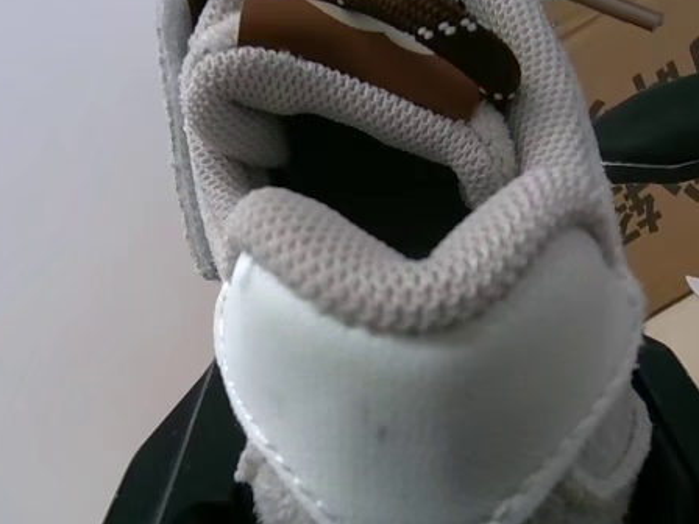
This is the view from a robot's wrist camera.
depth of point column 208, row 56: 6.6 centimeters
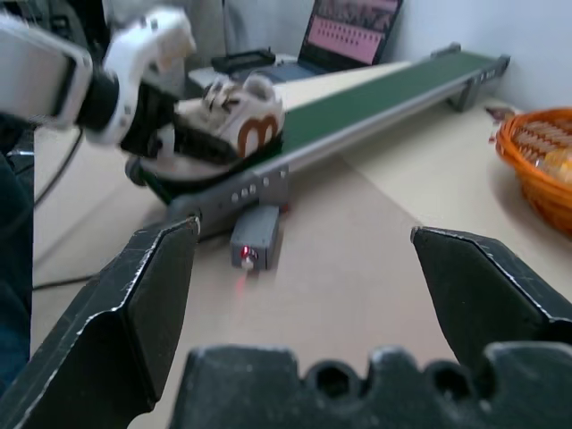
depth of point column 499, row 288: 6.8 centimeters
